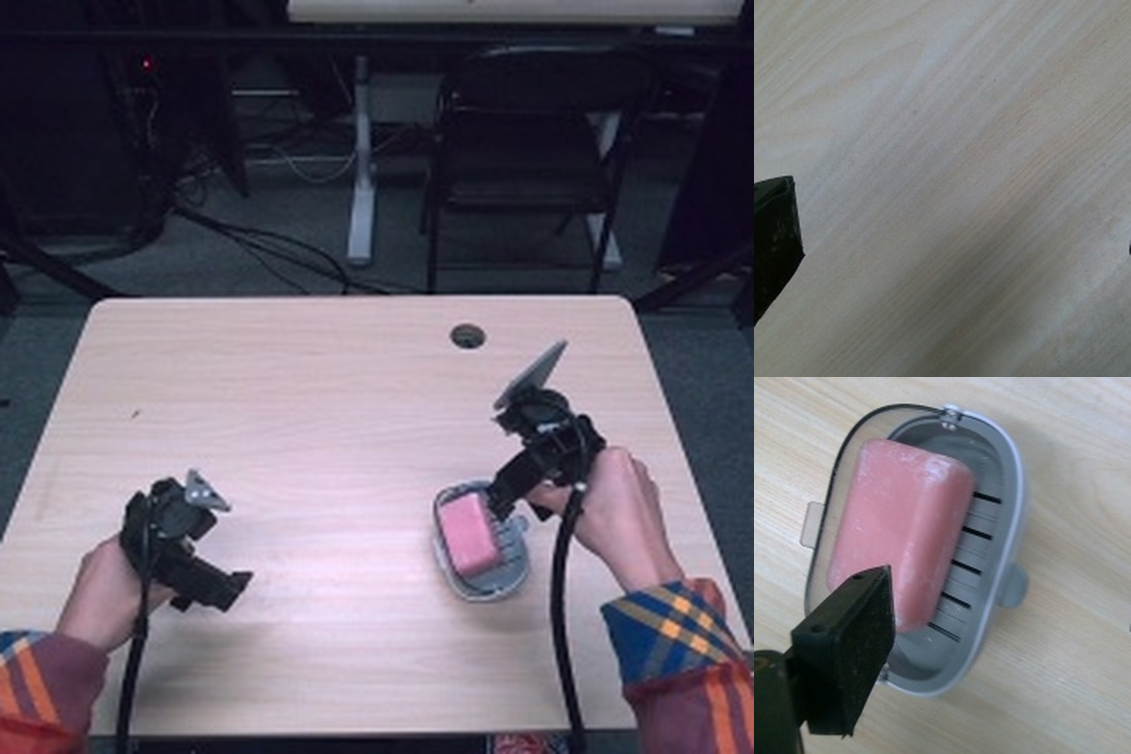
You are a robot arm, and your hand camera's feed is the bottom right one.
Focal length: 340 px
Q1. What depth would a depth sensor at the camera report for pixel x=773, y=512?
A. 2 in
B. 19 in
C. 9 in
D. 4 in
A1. C

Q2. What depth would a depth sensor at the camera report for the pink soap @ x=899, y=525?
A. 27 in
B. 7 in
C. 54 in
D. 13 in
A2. B

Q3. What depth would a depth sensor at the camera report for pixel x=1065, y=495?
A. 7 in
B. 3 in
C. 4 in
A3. A

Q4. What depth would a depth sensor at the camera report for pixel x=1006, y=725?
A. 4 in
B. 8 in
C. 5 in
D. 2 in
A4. B

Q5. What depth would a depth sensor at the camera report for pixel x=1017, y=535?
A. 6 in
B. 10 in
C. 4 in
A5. A

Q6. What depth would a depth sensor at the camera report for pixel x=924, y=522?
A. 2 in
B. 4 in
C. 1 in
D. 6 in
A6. D

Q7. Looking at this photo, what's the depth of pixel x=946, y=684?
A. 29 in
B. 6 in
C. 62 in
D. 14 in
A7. B

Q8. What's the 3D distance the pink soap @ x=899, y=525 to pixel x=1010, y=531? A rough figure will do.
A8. 2 in.

